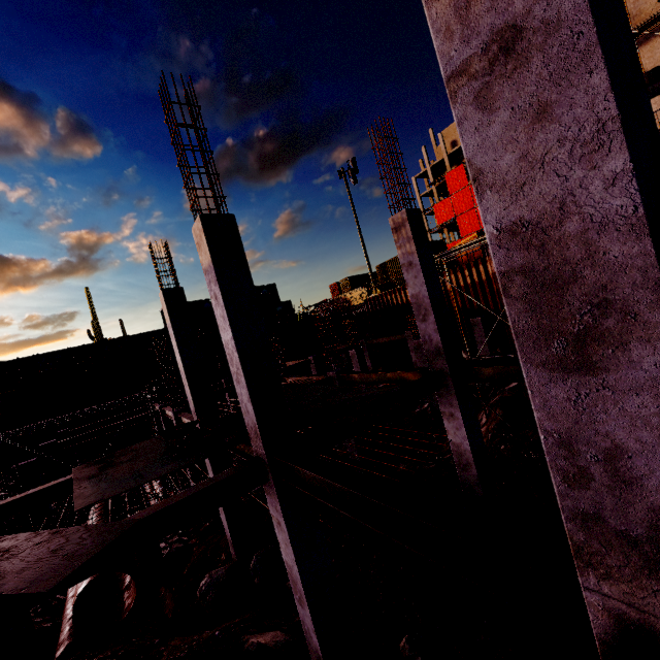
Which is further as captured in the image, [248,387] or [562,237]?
[248,387]

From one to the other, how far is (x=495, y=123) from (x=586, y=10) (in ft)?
1.42

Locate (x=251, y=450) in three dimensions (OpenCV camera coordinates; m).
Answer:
(-1.65, 2.52, 6.92)

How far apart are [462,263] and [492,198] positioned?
23.3 meters

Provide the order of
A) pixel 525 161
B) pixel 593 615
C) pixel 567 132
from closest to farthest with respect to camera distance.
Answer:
pixel 567 132
pixel 525 161
pixel 593 615

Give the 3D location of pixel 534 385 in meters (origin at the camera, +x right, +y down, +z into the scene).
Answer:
(1.06, 0.29, 1.71)

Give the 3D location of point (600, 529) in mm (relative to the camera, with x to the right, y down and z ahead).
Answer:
(1323, 976, 1613)

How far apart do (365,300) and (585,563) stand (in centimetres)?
2738

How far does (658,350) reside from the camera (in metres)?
1.30

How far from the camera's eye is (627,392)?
1.41m

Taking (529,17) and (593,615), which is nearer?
(529,17)

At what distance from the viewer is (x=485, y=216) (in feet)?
5.63

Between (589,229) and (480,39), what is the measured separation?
3.38ft

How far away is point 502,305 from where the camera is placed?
11.3m

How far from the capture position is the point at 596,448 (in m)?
1.55

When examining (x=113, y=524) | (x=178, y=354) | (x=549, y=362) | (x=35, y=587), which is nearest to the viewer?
(x=549, y=362)

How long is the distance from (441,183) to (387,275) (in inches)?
1806

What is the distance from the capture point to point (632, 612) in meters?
1.58

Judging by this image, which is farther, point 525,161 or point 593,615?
point 593,615

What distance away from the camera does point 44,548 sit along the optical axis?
14.2 ft

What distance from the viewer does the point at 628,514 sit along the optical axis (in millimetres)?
1505

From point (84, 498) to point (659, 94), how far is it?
18.0m

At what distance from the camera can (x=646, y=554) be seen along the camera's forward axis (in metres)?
1.49
